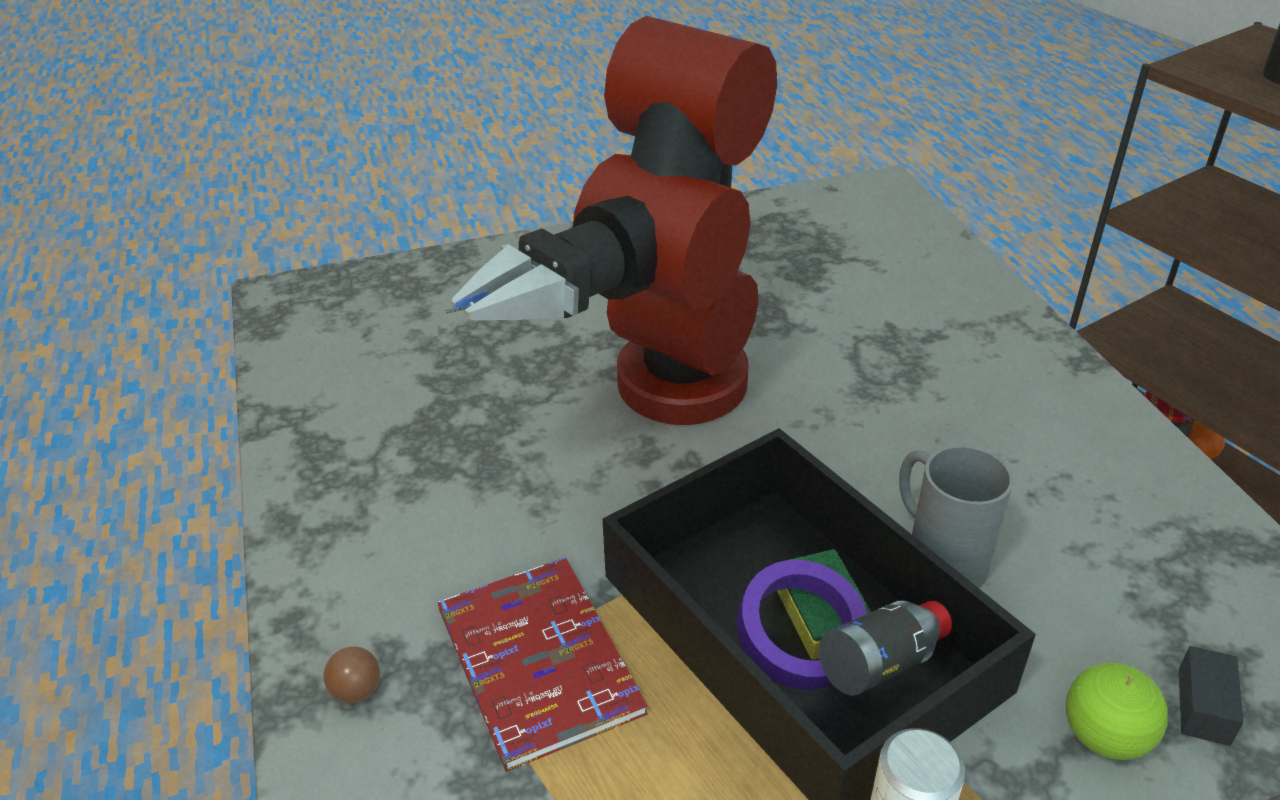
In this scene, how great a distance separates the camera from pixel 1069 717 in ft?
2.785

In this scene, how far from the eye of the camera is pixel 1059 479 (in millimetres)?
1092

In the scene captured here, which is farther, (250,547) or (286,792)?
(250,547)

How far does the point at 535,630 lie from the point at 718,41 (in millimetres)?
529

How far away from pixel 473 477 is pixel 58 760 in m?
1.092

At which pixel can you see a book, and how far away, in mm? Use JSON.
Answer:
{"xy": [540, 663], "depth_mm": 918}

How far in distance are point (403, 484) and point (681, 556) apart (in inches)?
11.49

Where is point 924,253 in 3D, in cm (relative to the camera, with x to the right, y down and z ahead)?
(36.2, -18.6, 141.3)

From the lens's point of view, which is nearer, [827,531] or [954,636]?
[954,636]

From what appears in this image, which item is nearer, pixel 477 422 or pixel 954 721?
pixel 954 721

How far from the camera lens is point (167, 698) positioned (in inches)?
71.94

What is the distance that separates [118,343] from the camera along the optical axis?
2592mm

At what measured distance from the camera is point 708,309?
1077mm

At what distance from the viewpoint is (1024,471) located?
1101 millimetres

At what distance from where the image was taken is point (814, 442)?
1140 millimetres

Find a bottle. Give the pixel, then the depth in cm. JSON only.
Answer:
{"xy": [882, 644], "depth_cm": 82.1}

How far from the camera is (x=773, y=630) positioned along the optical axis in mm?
951

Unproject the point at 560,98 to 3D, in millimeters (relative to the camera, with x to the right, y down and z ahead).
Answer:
(-256, -971, 3580)

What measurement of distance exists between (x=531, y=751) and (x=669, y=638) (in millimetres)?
152
